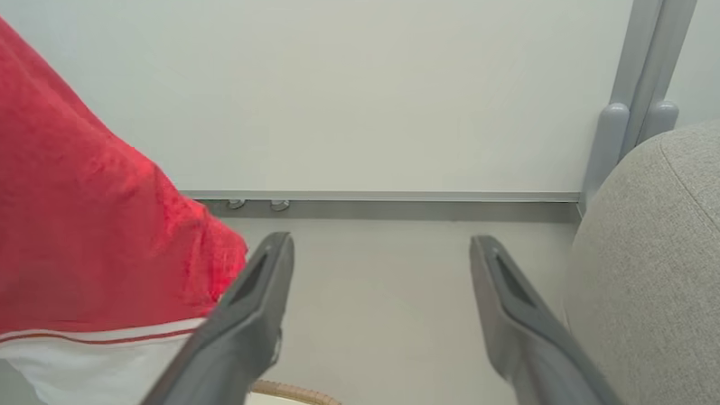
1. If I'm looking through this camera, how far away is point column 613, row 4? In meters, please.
0.563 m
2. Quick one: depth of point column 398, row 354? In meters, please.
0.609 m
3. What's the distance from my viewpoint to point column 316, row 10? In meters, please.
0.617 m
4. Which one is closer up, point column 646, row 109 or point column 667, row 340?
Point column 667, row 340
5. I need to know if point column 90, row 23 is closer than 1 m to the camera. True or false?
True
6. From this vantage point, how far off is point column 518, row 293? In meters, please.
0.089 m
